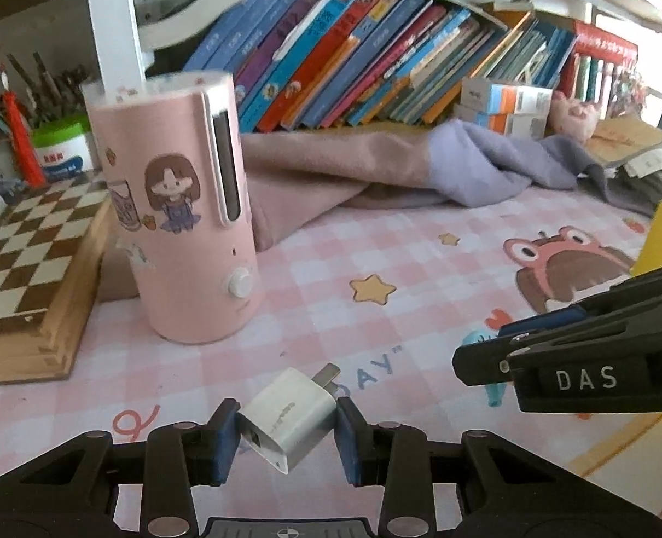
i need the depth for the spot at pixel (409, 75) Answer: roughly 50.5cm
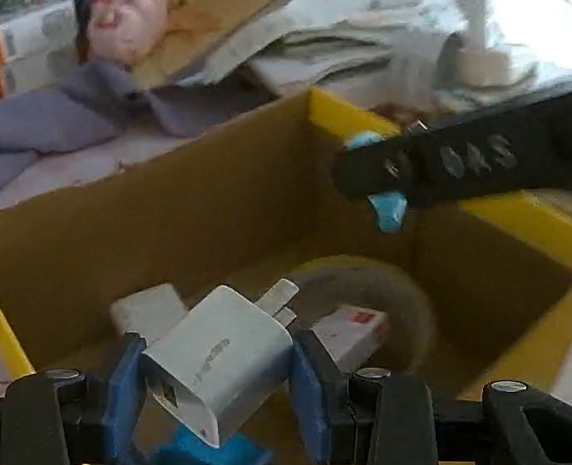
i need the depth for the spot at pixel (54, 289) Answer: roughly 33.6cm
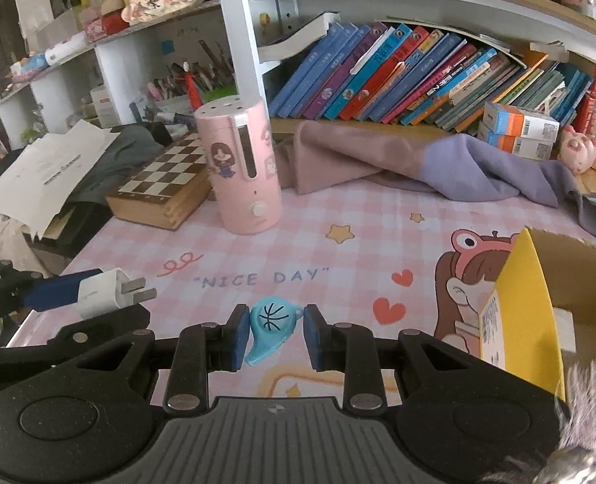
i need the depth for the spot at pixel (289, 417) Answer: roughly 5.2cm
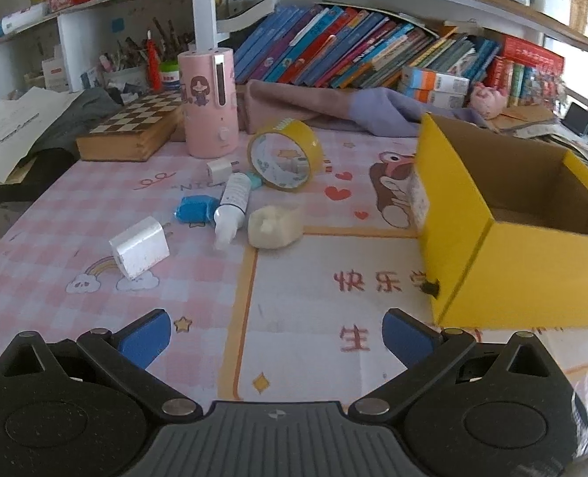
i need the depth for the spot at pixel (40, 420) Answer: roughly 4.1cm
